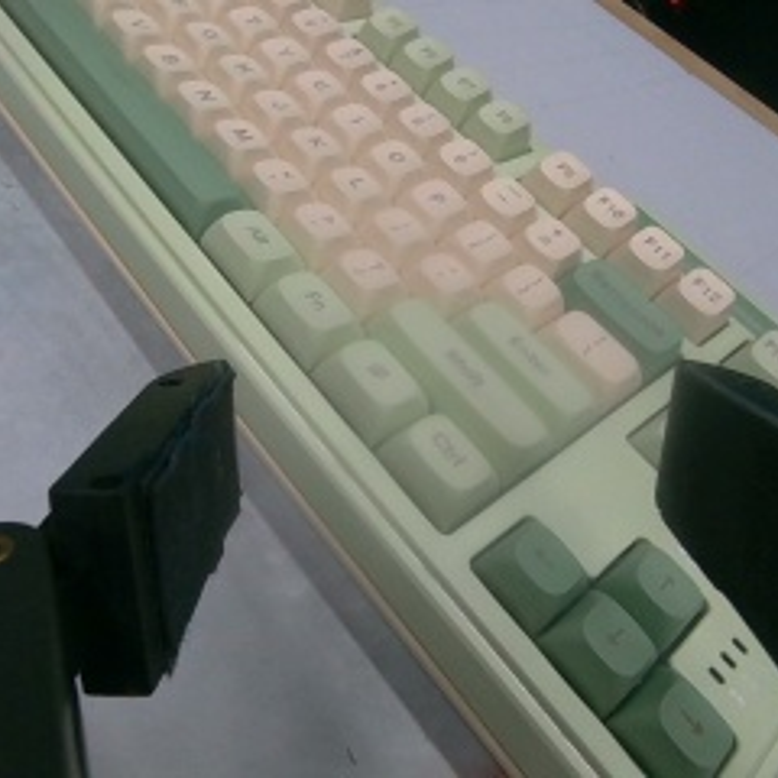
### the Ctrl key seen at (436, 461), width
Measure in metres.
0.021 m

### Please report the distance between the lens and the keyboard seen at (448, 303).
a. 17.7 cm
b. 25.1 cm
a

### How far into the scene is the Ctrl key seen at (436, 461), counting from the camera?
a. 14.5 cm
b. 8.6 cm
a

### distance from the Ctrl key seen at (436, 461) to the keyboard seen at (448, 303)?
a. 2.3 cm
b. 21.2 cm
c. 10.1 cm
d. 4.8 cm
d

